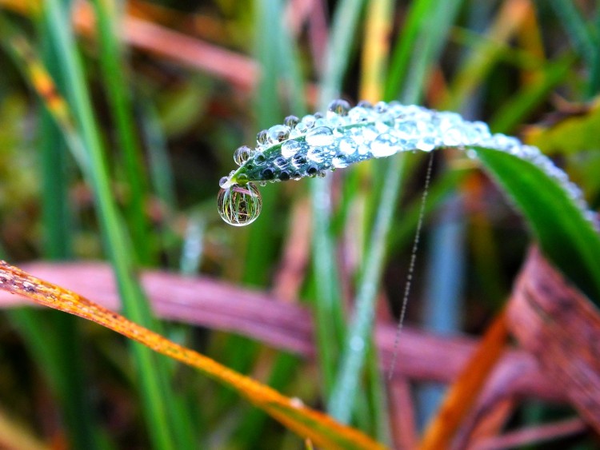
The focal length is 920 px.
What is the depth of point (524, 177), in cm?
7.2
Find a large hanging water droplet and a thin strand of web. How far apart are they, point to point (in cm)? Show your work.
Large hanging water droplet: pixel (239, 204), depth ≈ 6.0 cm
Thin strand of web: pixel (410, 266), depth ≈ 7.4 cm
Offset in the image plane ≈ 1.4 cm
Depth offset = 7.4 - 6.0 = 1.4 cm
Straight-line distance = sqrt(offset in the image plane^2 + depth offset^2) = sqrt(1.4^2 + 1.4^2) = 2.0 cm
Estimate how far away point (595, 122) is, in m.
0.08
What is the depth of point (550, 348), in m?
0.08
